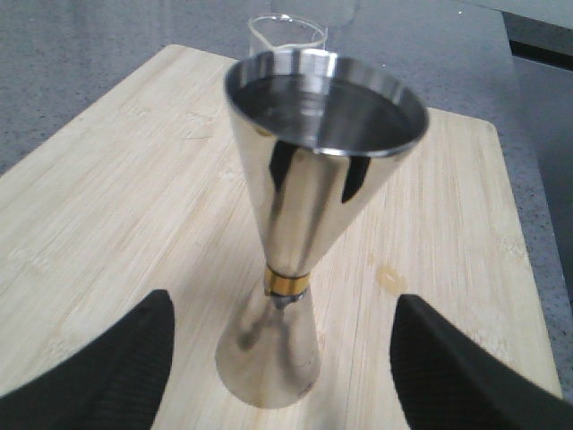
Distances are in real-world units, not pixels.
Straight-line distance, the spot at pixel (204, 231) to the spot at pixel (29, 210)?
8.3 cm.

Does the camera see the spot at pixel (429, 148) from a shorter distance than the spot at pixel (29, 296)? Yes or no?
No.

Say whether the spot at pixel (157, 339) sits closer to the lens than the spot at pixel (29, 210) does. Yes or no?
Yes.

